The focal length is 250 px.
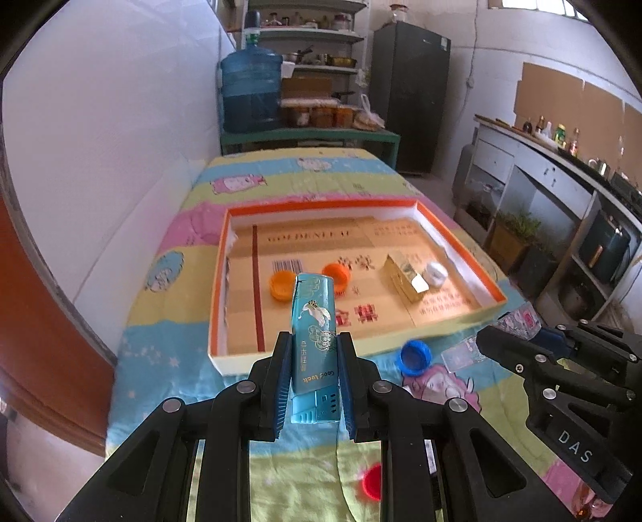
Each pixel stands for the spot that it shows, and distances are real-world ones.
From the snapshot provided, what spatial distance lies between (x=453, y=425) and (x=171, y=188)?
48.1cm

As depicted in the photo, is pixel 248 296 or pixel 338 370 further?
pixel 248 296

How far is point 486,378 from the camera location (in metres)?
0.183

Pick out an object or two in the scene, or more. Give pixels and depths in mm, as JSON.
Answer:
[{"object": "blue cap", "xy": [414, 356], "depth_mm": 200}, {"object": "orange-rimmed box", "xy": [219, 281], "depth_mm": 230}, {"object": "patterned quilt", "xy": [169, 361], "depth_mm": 183}, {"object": "tall turquoise lighter", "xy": [314, 337], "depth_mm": 116}, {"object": "red cap", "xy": [371, 481], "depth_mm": 121}]

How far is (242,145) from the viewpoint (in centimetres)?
96.3

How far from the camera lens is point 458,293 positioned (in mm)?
265

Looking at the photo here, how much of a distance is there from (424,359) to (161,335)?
0.246m

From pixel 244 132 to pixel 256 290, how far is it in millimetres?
920

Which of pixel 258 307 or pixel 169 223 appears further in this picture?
pixel 169 223

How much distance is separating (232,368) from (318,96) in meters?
1.193

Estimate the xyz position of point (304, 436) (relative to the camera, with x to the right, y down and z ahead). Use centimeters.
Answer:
(-0.8, 11.7, 15.3)

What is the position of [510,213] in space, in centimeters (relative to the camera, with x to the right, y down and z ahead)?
(113.5, -36.0, 109.3)

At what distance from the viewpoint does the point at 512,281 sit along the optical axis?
3.475ft

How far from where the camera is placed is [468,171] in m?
1.267

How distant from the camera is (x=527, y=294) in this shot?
947mm

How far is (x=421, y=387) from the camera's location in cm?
17.9

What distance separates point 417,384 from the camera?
18.2 centimetres

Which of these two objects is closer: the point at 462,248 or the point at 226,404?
the point at 226,404
